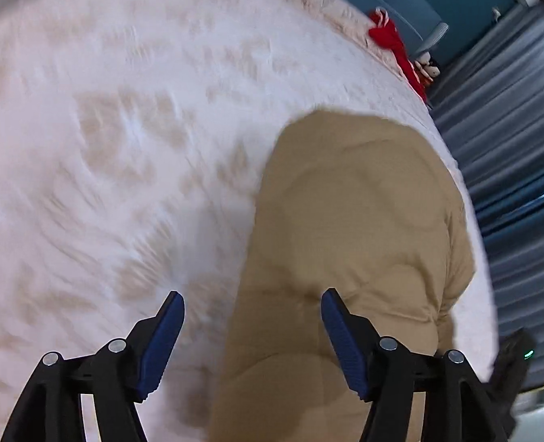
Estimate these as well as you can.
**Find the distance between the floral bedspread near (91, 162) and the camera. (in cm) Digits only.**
16.6

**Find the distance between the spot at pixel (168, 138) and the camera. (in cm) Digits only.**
21.9

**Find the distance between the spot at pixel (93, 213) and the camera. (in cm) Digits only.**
15.5

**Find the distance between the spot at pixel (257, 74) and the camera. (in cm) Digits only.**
34.5

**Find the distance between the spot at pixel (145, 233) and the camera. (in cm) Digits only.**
17.3

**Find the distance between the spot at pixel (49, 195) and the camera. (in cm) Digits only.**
13.7

